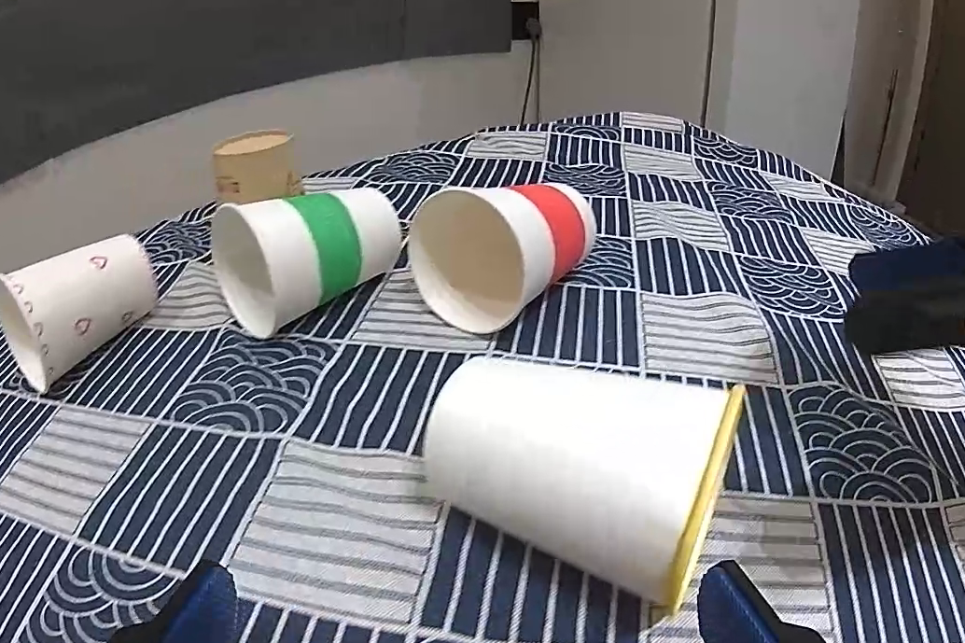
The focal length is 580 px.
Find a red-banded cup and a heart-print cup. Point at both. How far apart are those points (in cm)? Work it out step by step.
Red-banded cup: pixel (499, 256), depth ≈ 27.1 cm
Heart-print cup: pixel (75, 307), depth ≈ 25.3 cm
Difference across the image ≈ 22.5 cm
Depth difference = 27.1 − 25.3 = 1.8 cm
Straight-line distance = √(difference across the image² + depth difference²) = √(22.5² + 1.8²) = 22.6 cm
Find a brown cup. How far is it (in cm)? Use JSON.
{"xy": [257, 167], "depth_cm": 29.2}
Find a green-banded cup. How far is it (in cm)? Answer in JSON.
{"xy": [303, 260], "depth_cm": 26.8}
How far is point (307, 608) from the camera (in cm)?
18.1
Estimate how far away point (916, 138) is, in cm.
179.4
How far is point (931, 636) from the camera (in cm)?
15.1
